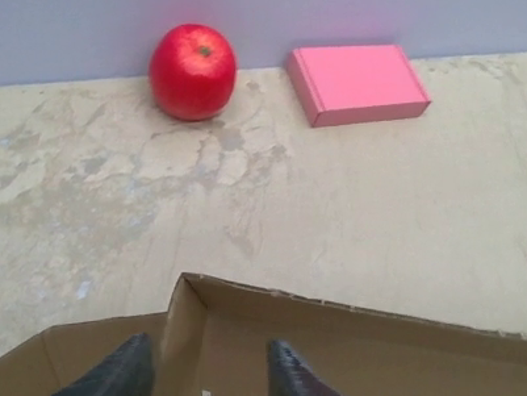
The distance from the gripper fingertips to the red ball at (192, 63) is what?
Answer: approx. 33.0 centimeters
